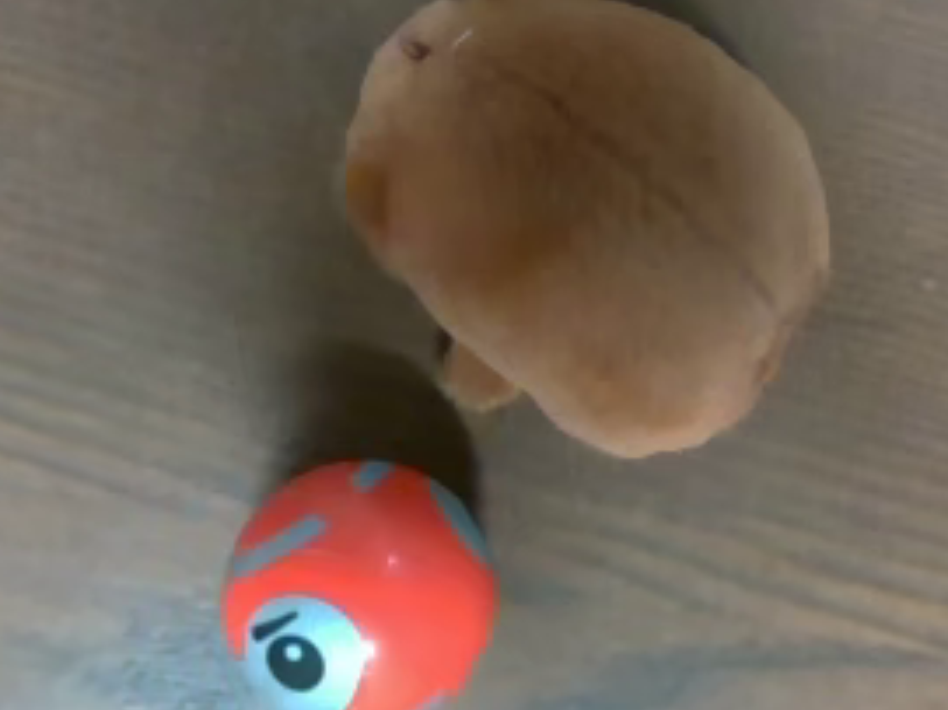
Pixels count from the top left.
Q: Is it untrue that the eye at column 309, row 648 is not right of the brown plush toy?
A: no
Q: If each were laid down on its own shelf, which would need the longer shelf, the orange ball or the eye?
A: the orange ball
Q: Counting pixel columns from the left edge, does the eye come before the middle column?
A: yes
Q: If a line-scan sensor read this frame column by column starting from the right edge, which would it capture first, the brown plush toy or the orange ball?
A: the brown plush toy
Q: When sorting by increasing size, is it an error if the orange ball comes earlier than the eye?
A: yes
